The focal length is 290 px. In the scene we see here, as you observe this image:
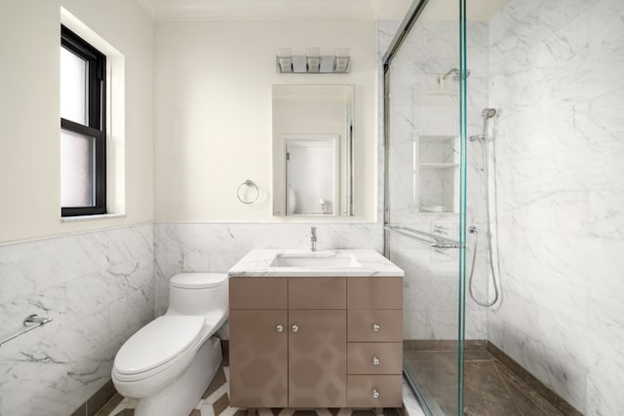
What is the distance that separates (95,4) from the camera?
1.60 m

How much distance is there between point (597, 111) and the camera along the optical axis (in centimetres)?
141

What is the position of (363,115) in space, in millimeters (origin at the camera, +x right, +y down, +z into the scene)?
(374, -676, 2135)

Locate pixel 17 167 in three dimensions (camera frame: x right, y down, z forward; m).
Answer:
(-1.20, -0.17, 1.19)

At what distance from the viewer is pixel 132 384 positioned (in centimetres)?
125

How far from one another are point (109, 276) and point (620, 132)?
2692 millimetres

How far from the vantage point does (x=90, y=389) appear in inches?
61.1

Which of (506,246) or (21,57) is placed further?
(506,246)

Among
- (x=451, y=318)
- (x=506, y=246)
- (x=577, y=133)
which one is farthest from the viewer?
(x=506, y=246)

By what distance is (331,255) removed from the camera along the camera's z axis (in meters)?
1.96

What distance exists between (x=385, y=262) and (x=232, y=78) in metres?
1.67

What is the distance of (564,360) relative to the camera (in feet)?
5.14

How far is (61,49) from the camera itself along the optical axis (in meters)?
1.57

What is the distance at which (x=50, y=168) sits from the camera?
1.33 meters

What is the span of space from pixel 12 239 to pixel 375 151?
199 cm

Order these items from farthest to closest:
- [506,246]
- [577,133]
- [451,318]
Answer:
[506,246]
[577,133]
[451,318]

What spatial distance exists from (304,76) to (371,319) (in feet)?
5.53

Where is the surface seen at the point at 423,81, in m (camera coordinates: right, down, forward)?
(0.53, -0.61, 1.40)

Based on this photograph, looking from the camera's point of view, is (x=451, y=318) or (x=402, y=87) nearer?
(x=451, y=318)

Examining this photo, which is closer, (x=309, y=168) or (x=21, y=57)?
(x=21, y=57)

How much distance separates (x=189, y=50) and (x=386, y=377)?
248 centimetres

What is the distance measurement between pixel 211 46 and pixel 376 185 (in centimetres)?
158

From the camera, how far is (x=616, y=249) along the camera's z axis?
132cm
